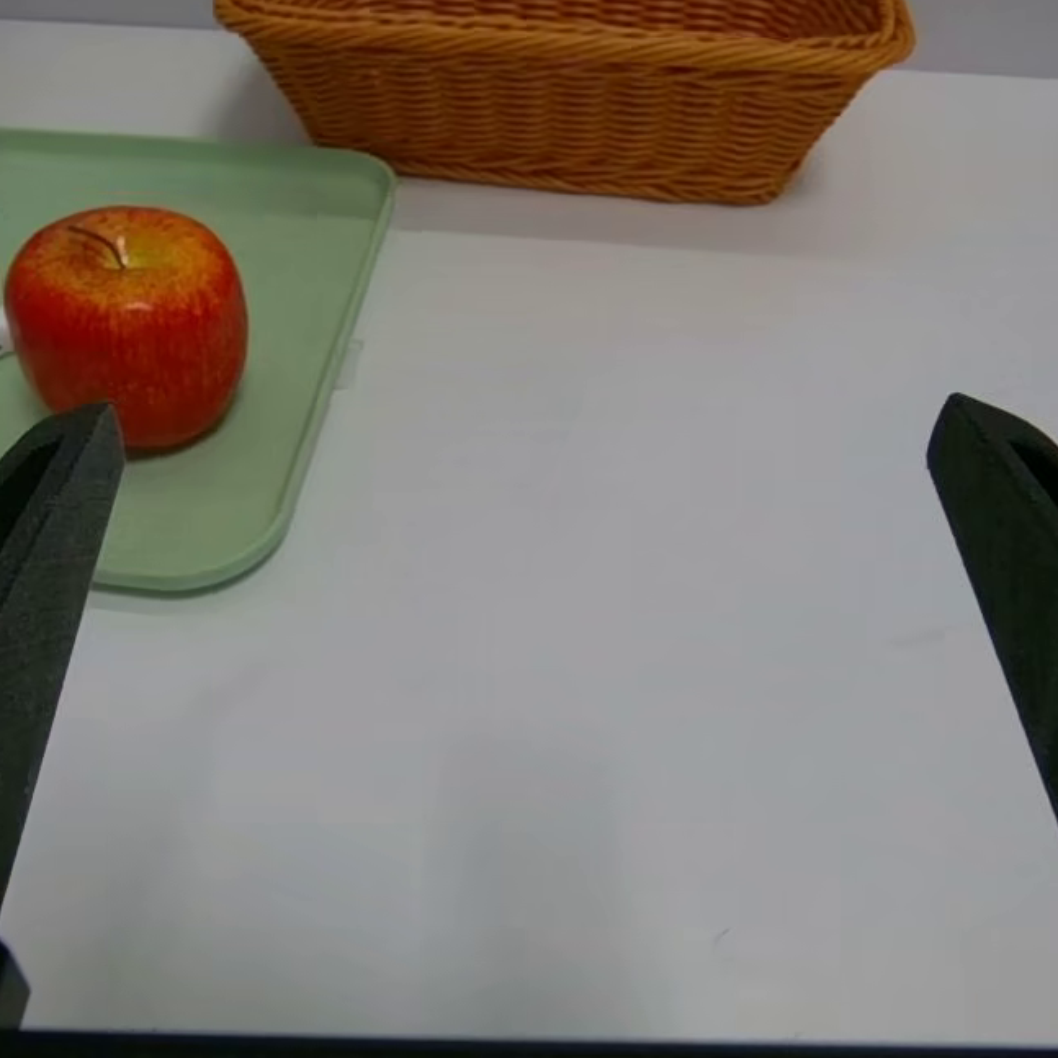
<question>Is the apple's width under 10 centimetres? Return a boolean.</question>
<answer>true</answer>
